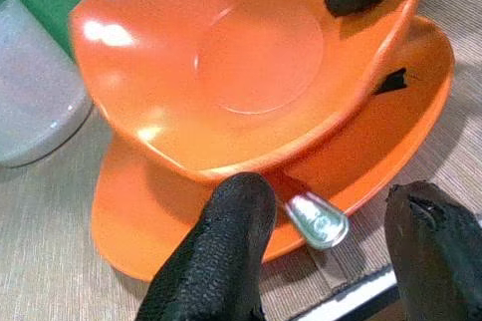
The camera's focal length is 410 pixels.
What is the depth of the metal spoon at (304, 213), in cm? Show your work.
Real size ≈ 1.8 cm
Edge pixels: (295, 226), (318, 195)
Size in the image = √((318 − 295)² + (226 − 195)²) = 39 px
Depth = focal length × real size ÷ size in the image = 410 × 1.8 ÷ 39 = 18.9 cm
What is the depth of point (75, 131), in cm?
33.3
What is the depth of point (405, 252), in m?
0.086
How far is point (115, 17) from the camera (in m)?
0.247
